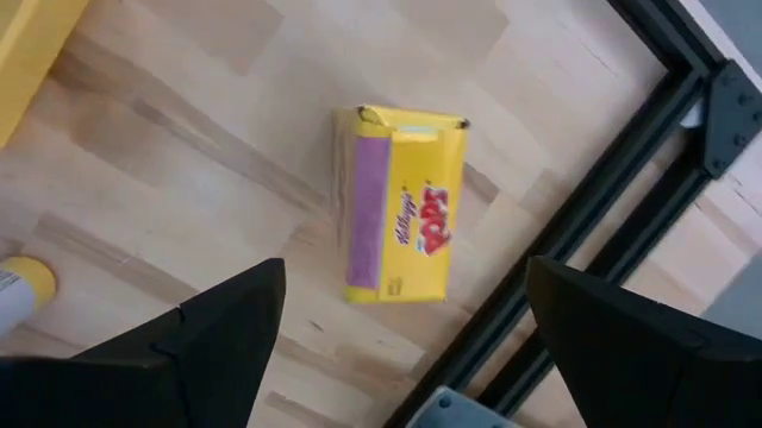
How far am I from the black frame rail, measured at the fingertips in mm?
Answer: The black frame rail is 231 mm away.
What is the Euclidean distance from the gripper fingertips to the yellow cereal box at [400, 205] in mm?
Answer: About 31 mm.
